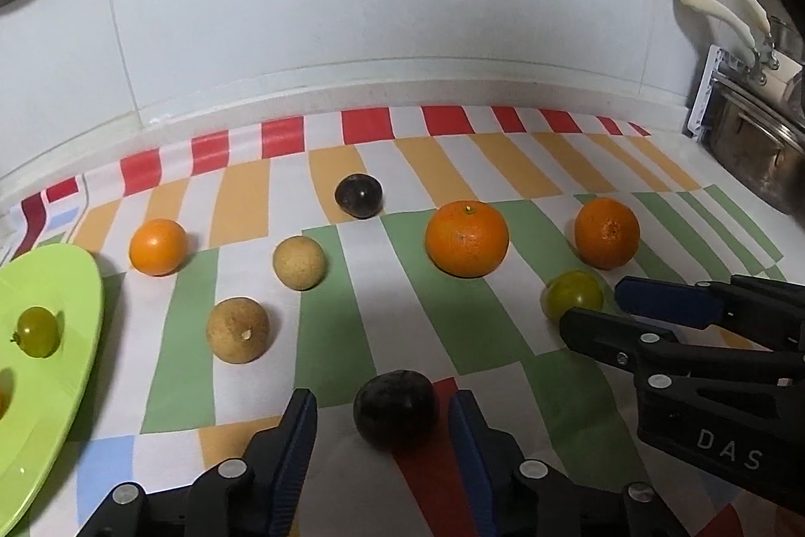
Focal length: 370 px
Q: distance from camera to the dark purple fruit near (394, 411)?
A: 4.7 in
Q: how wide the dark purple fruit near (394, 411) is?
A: 1.1 in
